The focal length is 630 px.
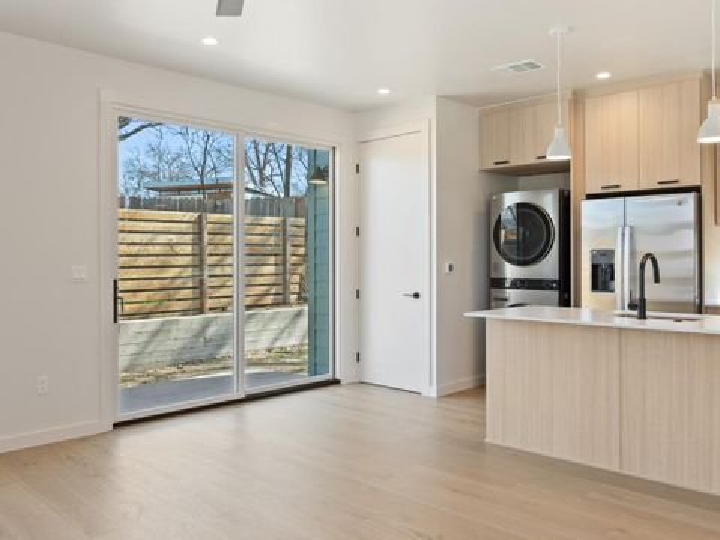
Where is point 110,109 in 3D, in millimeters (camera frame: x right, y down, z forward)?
(-1782, -1149, 4380)

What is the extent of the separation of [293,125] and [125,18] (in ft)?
6.81

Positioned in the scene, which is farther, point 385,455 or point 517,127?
point 517,127

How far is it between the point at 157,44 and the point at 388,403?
3248 mm

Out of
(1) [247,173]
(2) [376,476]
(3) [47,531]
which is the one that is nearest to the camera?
(3) [47,531]

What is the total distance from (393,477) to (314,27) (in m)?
2.70

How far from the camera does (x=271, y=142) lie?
5.47 metres

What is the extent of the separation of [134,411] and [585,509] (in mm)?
3174

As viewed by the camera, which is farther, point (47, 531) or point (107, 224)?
point (107, 224)

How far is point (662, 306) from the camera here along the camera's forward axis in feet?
16.2

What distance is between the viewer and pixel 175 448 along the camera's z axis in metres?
3.96

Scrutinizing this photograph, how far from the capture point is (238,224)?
518 centimetres

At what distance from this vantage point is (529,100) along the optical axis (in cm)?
564

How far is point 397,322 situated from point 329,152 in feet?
5.73

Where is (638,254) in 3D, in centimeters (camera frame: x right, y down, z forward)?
(218, -12, 499)

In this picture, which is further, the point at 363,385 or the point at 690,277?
the point at 363,385

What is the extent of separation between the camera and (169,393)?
491cm

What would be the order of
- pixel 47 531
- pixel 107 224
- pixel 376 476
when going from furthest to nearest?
pixel 107 224 → pixel 376 476 → pixel 47 531

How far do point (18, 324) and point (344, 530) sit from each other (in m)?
2.55

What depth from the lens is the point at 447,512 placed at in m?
3.02

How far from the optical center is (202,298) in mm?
4993

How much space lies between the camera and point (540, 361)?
3872 millimetres

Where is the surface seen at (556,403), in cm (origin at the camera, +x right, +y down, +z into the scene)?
(117, 80, 380)
